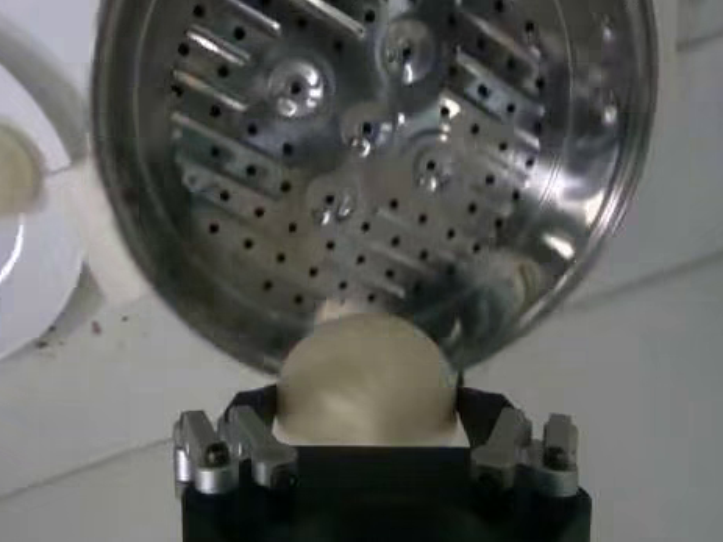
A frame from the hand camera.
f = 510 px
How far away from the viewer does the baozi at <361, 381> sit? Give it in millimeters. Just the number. 218
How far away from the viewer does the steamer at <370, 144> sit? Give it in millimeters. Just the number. 337
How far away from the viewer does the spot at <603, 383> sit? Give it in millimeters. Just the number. 490
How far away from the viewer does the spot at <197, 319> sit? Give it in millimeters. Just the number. 281
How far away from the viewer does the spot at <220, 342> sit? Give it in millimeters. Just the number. 288
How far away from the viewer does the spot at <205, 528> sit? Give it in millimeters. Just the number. 127
